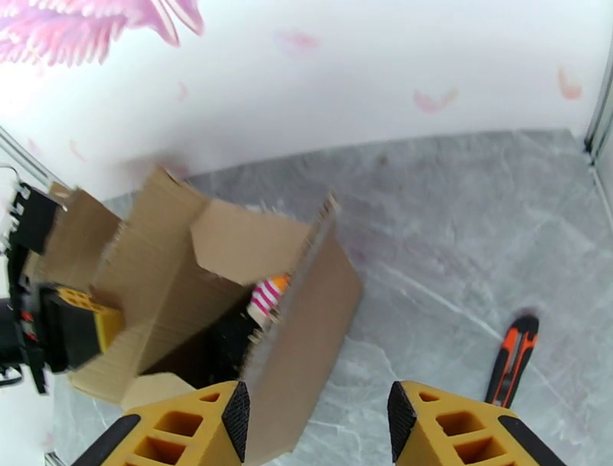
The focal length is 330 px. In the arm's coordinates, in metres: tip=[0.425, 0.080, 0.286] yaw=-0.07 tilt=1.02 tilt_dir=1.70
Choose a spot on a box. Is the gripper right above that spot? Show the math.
Box: at (188, 253)
Where the gripper would land: (396, 395)
Error right in the picture ≈ -0.162 m
Error up in the picture ≈ 0.124 m
Picture right, in the arm's axes = (cos(yaw), sin(yaw)) = (cos(-0.07), sin(-0.07)) = (0.998, -0.070)
Picture up, in the arm's axes = (-sin(yaw), cos(yaw)) = (0.070, 0.998)
Move = error right × picture right + error up × picture up = -0.162 × (0.998, -0.070) + 0.124 × (0.070, 0.998) = (-0.153, 0.135) m
Goal = tip + move = (0.425, 0.080) + (-0.153, 0.135) = (0.272, 0.215) m
Distance to move = √((-0.153)² + 0.135²) = 0.204 m
Lined up (within 0.02 m)? 0.204 ≥ 0.02, so no
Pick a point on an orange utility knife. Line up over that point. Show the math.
Orange utility knife: at (513, 355)
Where the gripper would land: (396, 395)
Error right in the picture ≈ 0.139 m
Error up in the picture ≈ 0.024 m
Picture right, in the arm's axes = (cos(yaw), sin(yaw)) = (cos(-0.07), sin(-0.07)) = (0.998, -0.070)
Picture up, in the arm's axes = (-sin(yaw), cos(yaw)) = (0.070, 0.998)
Move = error right × picture right + error up × picture up = 0.139 × (0.998, -0.070) + 0.024 × (0.070, 0.998) = (0.140, 0.014) m
Goal = tip + move = (0.425, 0.080) + (0.140, 0.014) = (0.565, 0.094) m
Distance to move = √(0.140² + 0.014²) = 0.141 m
Lined up already (within 0.02 m)? 0.141 ≥ 0.02, so no
